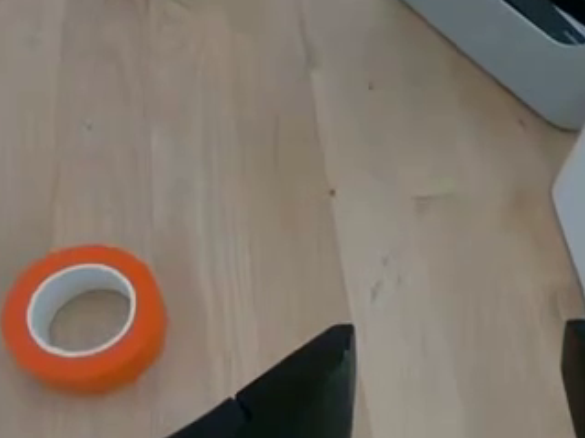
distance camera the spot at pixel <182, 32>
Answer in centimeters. 38.7 cm.
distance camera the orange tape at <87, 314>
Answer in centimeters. 29.4 cm.
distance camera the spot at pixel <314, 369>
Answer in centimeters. 8.3 cm.
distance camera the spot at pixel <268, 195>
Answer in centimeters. 33.1 cm.
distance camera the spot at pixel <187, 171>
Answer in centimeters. 33.6 cm.
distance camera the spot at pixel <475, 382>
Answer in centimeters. 28.3 cm.
